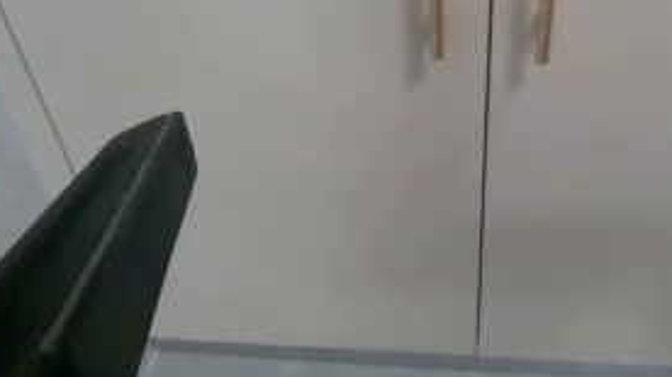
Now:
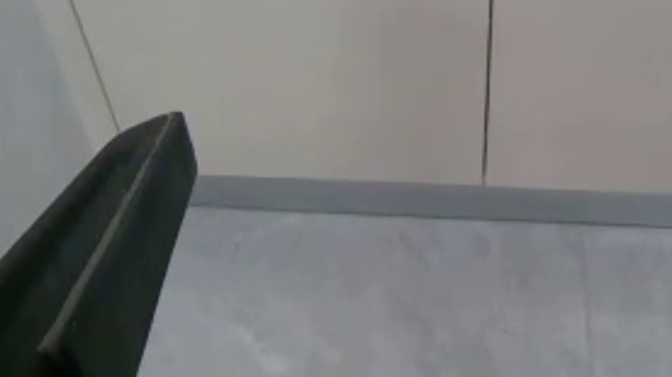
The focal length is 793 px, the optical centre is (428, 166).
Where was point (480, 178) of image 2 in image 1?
[474, 349]
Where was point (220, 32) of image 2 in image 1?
[227, 239]
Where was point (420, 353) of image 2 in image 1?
out of view
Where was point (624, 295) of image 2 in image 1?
out of view
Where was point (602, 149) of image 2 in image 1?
[586, 329]
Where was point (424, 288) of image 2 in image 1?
out of view
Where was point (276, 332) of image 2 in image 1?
out of view
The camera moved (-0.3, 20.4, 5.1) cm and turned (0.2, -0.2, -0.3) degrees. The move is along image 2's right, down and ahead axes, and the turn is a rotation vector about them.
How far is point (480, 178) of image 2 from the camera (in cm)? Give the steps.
Match in image 1: (474, 349)
Lens distortion: small
With the camera's turn undone = (474, 349) rotated by (-0.2, 0.2, 0.3) degrees = (476, 352)
Parallax in y = 352 - 178 = 174 px
Pixels from centre = 352 - 166 = 186 px
Depth = (focal length × move down - pixels from centre × move ahead) / parallax = (793 × 20.4 - 186 × 5.1) / 174 = (16177.2 - 948.6) / 174 = 15228.6 / 174 = 87.5 cm
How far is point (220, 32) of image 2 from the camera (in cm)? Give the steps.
Match in image 1: (227, 239)
Lens distortion: small
With the camera's turn undone = (227, 239) rotated by (-0.2, 0.2, 0.3) degrees = (229, 241)
Parallax in y = 241 - 32 = 209 px
Pixels from centre = 241 - 166 = 75 px
Depth = (focal length × move down - pixels from centre × move ahead) / parallax = (793 × 20.4 - 75 × 5.1) / 209 = (16177.2 - 382.5) / 209 = 15794.7 / 209 = 75.6 cm
